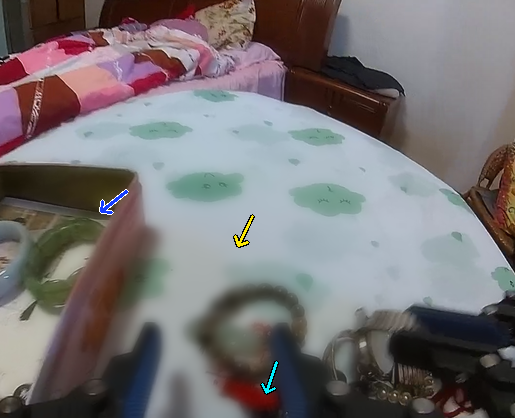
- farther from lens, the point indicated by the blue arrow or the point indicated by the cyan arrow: The point indicated by the blue arrow
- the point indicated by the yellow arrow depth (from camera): 203 millimeters
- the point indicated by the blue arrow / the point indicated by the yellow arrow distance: 108 millimeters
